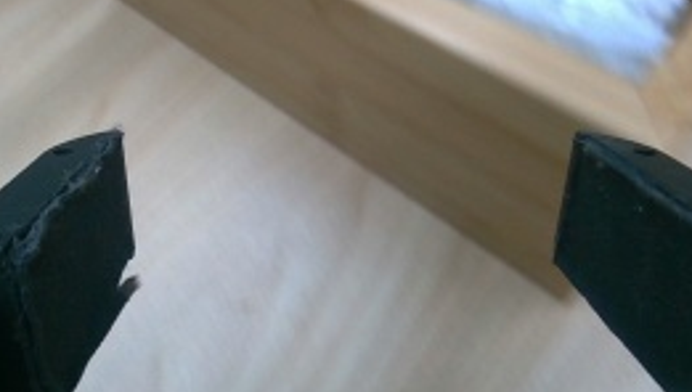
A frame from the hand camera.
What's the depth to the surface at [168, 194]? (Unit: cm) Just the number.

19.8

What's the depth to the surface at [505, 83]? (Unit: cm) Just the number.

11.9

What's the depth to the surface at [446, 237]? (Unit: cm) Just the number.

18.1

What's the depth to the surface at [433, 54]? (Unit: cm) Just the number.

12.8

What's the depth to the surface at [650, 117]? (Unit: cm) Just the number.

10.8

